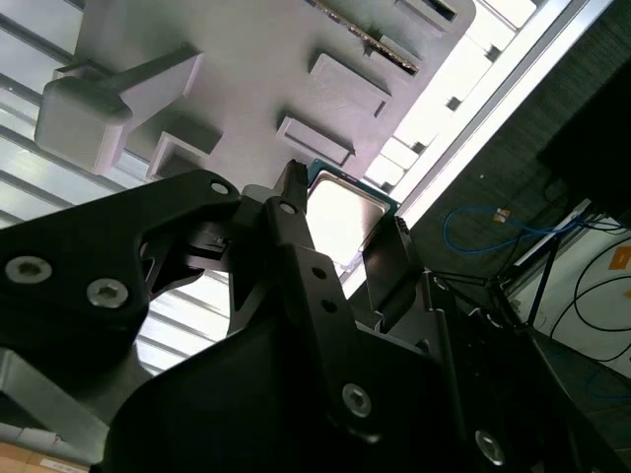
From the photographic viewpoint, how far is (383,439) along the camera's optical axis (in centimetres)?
6.1

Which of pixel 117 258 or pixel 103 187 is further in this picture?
pixel 103 187

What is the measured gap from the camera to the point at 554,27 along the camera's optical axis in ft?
0.84

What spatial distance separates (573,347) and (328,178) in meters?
1.67

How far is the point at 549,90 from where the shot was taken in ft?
3.51

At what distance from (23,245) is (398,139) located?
26.8 centimetres

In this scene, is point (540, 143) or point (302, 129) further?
point (540, 143)

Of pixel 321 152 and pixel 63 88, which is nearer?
pixel 63 88

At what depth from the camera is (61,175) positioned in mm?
316

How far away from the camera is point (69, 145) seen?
0.15 meters

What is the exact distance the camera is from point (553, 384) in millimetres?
98

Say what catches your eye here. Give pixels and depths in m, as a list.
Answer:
- grey fixture plate (257, 60): 0.261 m
- cpu (339, 210): 0.150 m

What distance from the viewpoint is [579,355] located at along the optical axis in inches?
58.55

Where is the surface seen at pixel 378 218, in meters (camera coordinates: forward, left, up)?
(0.152, -0.025, 0.006)

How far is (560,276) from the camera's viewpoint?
1254 millimetres

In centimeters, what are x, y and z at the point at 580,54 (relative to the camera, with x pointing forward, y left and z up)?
(102.0, -70.2, 47.5)

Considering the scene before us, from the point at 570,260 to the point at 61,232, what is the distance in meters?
1.44

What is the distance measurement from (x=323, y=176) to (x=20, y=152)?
0.962 ft
